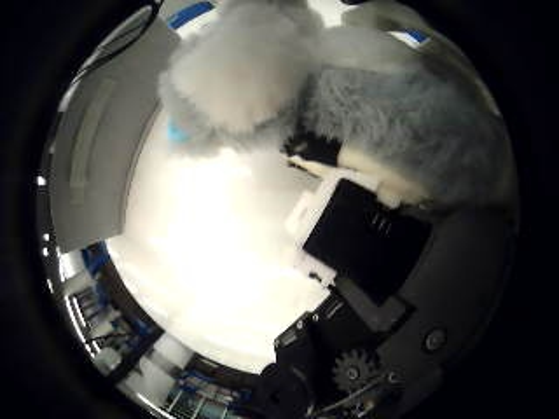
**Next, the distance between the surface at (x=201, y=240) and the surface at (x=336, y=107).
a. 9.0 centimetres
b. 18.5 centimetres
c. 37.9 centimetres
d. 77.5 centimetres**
b

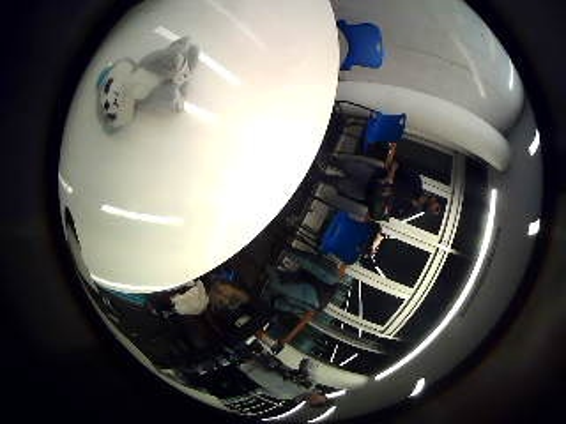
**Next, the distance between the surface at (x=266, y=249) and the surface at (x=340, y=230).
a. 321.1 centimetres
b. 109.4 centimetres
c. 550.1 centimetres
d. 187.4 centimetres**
b

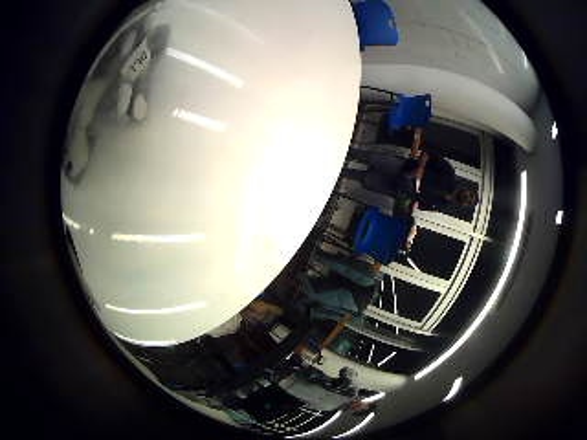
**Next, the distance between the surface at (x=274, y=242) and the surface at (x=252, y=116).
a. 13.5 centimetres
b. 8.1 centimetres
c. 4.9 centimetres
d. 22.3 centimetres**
d

